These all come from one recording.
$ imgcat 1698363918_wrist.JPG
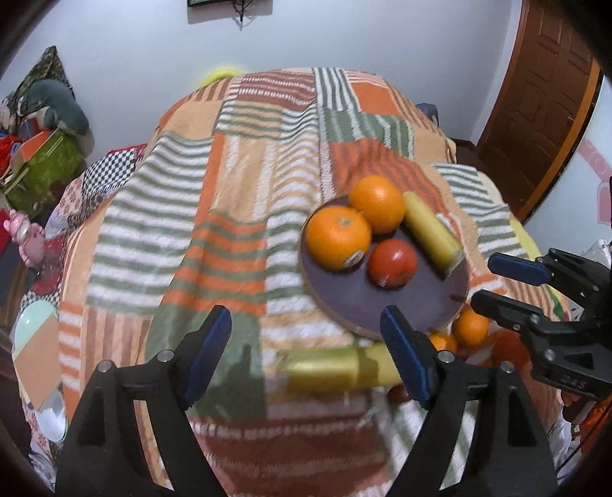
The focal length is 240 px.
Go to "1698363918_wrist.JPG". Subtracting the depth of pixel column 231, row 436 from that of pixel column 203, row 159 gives 7 inches.
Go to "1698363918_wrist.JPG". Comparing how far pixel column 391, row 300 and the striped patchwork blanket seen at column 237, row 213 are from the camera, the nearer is pixel column 391, row 300.
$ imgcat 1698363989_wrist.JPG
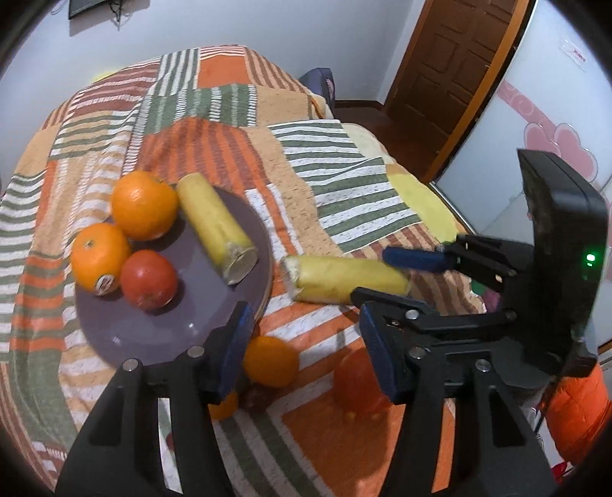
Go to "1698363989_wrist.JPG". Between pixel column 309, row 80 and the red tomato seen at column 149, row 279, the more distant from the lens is pixel column 309, row 80.
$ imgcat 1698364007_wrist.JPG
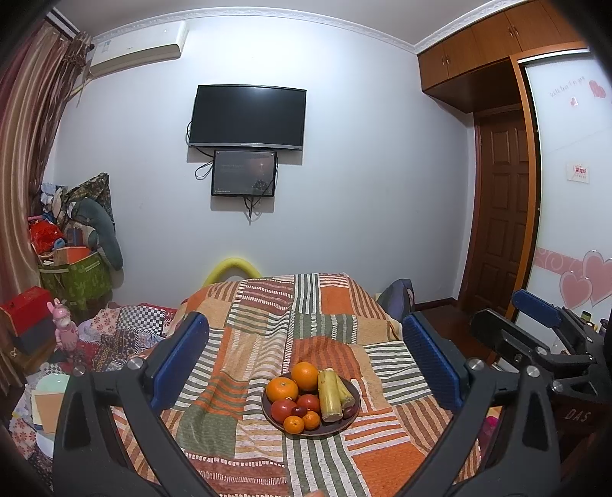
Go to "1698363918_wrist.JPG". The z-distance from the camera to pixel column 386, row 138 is 15 inches.
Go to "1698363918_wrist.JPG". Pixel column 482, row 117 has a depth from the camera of 56 inches.
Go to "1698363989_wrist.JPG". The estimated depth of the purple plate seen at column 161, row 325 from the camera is 6 inches.
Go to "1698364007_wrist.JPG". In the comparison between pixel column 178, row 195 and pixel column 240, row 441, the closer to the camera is pixel column 240, row 441.
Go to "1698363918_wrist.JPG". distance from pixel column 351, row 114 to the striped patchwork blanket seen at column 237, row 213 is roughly 13 inches
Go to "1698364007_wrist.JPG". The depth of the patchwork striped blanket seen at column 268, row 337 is 24 inches.
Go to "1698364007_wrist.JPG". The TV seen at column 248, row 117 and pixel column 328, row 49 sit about 34 inches from each other.
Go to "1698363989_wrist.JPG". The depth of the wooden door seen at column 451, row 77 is 45 inches.
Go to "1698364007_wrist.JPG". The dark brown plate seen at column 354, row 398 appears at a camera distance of 15 inches.
